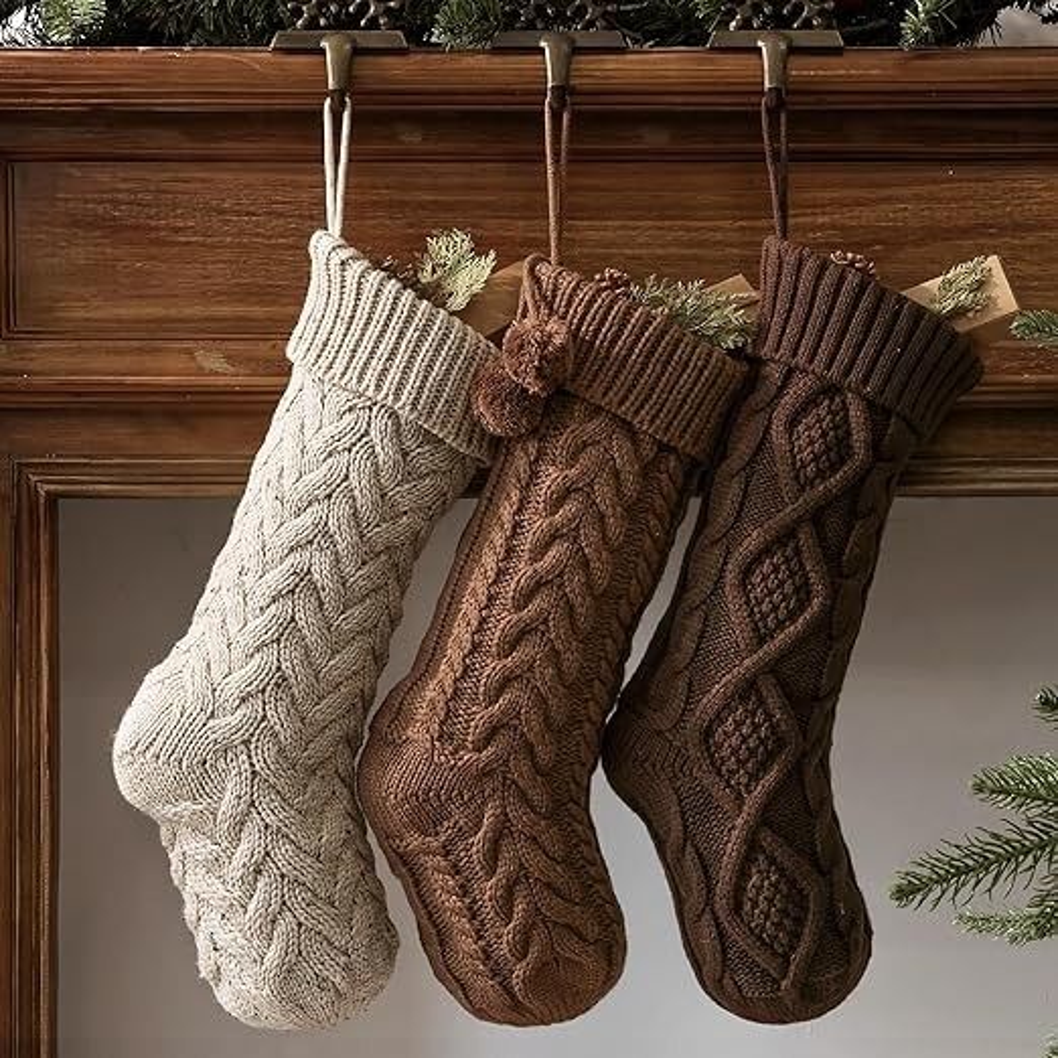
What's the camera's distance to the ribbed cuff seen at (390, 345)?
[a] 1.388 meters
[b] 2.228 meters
[a]
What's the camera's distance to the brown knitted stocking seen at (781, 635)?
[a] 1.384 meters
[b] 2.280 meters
[a]
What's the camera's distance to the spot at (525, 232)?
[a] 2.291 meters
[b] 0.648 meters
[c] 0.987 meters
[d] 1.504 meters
[d]
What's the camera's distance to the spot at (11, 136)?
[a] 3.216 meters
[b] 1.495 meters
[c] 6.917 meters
[b]
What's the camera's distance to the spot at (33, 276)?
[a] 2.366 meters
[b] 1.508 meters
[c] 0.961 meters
[b]
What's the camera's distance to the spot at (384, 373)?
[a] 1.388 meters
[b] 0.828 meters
[a]
